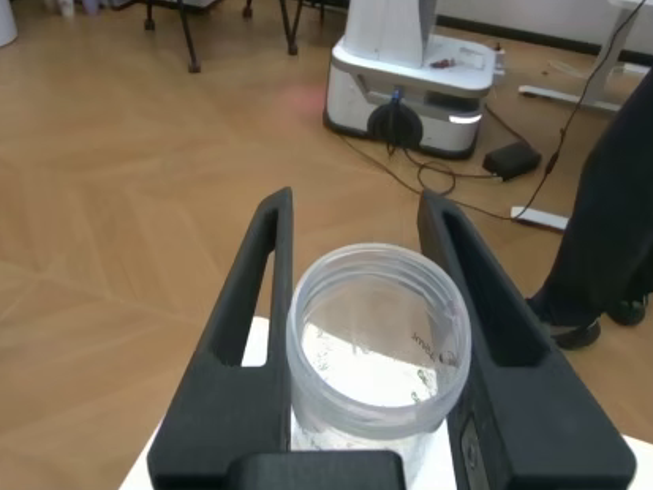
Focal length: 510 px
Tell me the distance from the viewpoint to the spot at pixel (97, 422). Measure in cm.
Estimated at 105.0 cm.
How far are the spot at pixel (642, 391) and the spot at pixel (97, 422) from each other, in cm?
approx 124.0 cm
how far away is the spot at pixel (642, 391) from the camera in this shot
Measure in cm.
It's roughly 123.5 cm from the lens.
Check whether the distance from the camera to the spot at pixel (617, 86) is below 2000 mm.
No
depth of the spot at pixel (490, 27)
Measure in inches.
Its depth is about 113.5 in.
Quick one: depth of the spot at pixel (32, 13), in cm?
252.8 cm or so.
